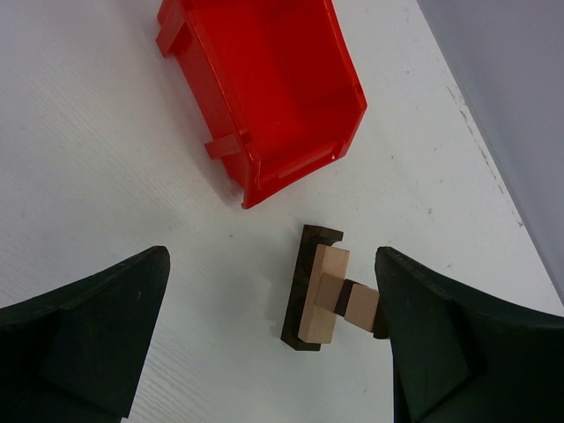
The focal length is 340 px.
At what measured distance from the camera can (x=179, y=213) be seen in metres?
0.291

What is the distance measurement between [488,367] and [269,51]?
0.328 m

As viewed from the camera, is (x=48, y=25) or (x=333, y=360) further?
(x=333, y=360)

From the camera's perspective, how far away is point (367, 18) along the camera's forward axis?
39.5 cm

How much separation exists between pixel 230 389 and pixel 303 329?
0.090m

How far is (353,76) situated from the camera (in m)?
0.284

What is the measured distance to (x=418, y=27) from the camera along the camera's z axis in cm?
43.9

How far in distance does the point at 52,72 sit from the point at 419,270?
276mm

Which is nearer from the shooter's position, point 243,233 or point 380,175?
point 243,233

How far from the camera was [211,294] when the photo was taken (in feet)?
1.015

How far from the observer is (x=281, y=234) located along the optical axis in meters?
0.344

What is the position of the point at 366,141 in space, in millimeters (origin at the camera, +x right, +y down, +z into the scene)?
(91, -84, 398)

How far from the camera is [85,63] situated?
0.828ft

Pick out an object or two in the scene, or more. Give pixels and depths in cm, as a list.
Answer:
- tower (319, 295): 31.7 cm

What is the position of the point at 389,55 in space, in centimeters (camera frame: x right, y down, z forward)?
(12.4, -19.3, 41.4)

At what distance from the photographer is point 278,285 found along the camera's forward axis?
0.344 m

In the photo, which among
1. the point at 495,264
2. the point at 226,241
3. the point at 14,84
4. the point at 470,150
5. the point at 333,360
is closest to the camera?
the point at 14,84

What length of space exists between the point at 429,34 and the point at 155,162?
394mm
